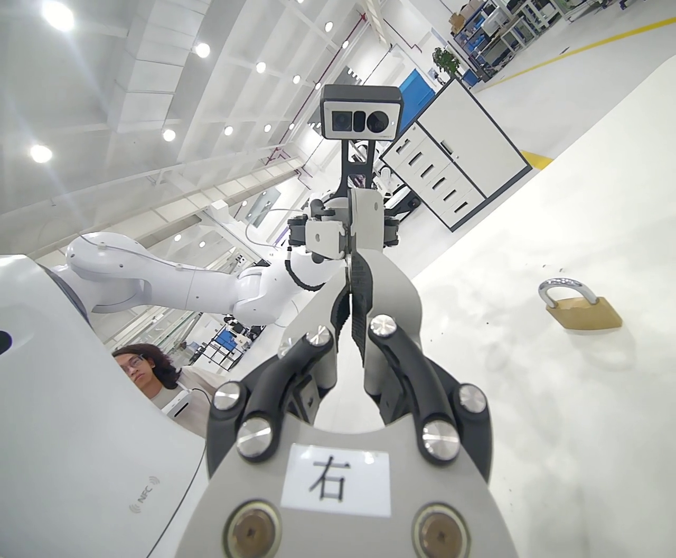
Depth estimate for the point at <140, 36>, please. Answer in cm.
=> 241.2 cm
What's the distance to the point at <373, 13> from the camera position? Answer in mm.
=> 4640 mm
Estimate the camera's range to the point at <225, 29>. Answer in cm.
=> 316.6 cm
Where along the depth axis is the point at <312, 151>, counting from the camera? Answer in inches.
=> 210.5 in
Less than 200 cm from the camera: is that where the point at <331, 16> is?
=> No
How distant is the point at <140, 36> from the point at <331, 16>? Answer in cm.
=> 366.4 cm
